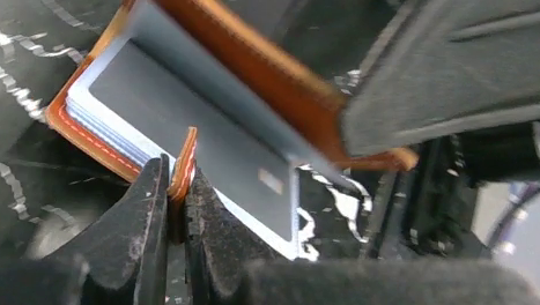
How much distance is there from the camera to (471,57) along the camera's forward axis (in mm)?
127

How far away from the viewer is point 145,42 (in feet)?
0.55

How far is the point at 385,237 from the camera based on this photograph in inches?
13.08

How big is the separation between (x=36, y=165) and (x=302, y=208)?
148 millimetres

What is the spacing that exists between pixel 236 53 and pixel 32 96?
0.272ft

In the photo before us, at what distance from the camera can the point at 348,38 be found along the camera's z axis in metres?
0.18

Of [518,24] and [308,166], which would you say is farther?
[308,166]

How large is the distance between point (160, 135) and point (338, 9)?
0.08 m

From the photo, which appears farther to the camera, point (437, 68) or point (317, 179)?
point (317, 179)

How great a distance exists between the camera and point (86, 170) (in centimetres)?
19.1

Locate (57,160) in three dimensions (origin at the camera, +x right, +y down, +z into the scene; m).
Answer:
(-0.082, 0.003, 0.183)

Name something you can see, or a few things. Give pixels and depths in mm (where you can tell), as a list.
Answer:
- silver-grey credit card (189,105)
- holder (246,58): 156 mm

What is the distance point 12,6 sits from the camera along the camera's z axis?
0.17 meters

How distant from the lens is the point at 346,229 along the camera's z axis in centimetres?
30.5

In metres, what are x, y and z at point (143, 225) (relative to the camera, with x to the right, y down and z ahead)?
(-0.025, 0.014, 0.096)

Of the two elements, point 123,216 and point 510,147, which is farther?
point 510,147

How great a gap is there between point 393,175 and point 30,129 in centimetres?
23.9

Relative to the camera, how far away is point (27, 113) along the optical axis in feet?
0.58
